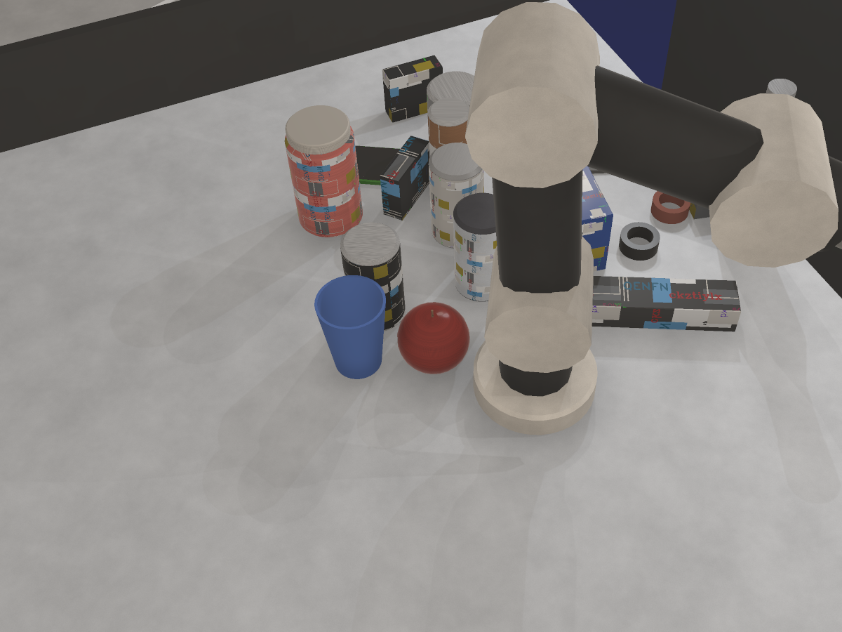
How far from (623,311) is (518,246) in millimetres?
288

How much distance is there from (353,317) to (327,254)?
0.153 meters

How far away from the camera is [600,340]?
116.7cm

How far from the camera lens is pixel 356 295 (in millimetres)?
1125

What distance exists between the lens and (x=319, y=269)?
4.124 feet

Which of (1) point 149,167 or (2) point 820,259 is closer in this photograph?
(1) point 149,167

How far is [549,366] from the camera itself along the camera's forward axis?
1009 mm

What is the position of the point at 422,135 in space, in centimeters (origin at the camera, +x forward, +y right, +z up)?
(141.3, 0.1, 25.1)

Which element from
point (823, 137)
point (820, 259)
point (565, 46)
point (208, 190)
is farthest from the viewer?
point (820, 259)

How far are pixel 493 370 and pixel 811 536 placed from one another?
1.178 ft

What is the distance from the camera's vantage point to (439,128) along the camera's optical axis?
1229mm

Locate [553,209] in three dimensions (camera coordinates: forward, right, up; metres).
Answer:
(0.873, 0.114, 0.091)

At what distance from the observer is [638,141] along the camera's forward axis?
0.812m

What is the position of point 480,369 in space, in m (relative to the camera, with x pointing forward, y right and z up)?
(1.104, 0.065, -0.058)

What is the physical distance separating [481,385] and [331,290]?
0.194 meters

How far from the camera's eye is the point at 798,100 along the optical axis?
0.878 meters

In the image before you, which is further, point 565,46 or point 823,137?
point 823,137

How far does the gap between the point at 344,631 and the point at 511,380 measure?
30.8cm

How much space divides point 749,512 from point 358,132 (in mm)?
738

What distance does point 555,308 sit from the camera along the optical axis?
0.941 metres

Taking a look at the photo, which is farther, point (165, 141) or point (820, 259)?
point (820, 259)

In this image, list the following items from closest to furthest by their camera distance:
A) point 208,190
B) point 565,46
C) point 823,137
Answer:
1. point 565,46
2. point 823,137
3. point 208,190

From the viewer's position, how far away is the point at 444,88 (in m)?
1.302
